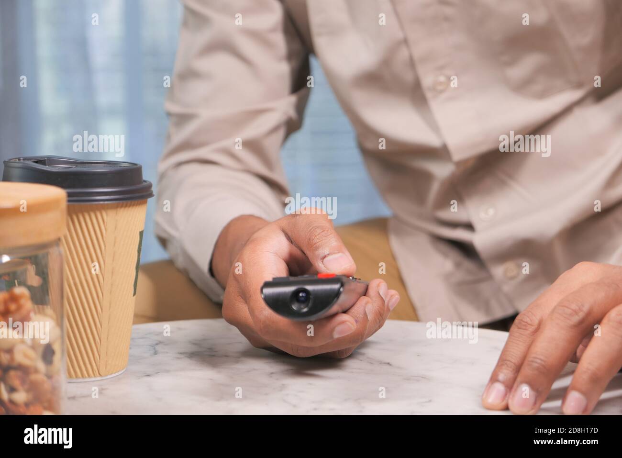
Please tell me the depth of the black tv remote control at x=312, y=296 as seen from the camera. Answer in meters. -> roughly 0.603 m
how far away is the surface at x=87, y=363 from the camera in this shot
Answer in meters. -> roughly 0.652 m
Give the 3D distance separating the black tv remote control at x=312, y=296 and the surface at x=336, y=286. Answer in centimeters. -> roughly 1.6 cm
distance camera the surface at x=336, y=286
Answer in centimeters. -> roughly 60.5 cm
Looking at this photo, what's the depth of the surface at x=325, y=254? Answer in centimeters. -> roughly 67.8 cm
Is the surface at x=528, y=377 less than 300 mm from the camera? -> no
